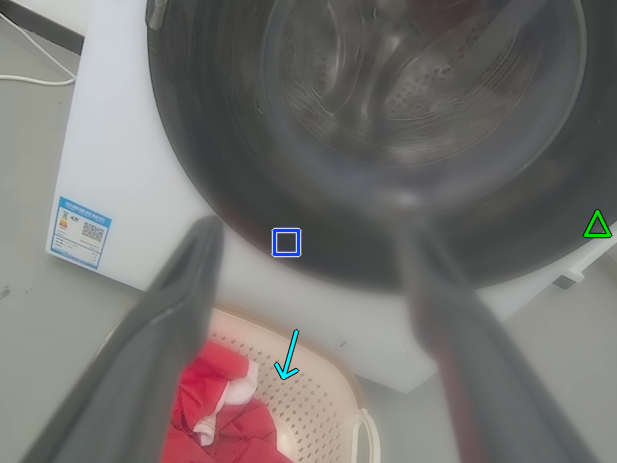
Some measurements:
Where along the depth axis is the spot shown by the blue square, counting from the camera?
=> I'd say 49.8 cm.
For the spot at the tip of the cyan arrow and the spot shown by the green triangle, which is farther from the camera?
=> It would be the spot at the tip of the cyan arrow.
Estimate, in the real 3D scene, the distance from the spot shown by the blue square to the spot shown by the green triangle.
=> Approximately 32.8 cm.
